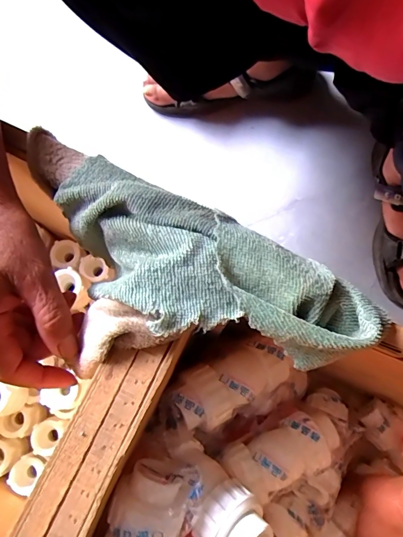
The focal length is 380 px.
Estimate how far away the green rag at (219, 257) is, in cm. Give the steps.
Opposite edges: (27, 156), (386, 325)
True span: about 25.2 cm
Apparent span = sqrt((386 - 27)^2 + (325 - 156)^2) = 397 px
Depth = focal length * true span / apparent span = 380 * 25.2 / 397 = 24.1 cm
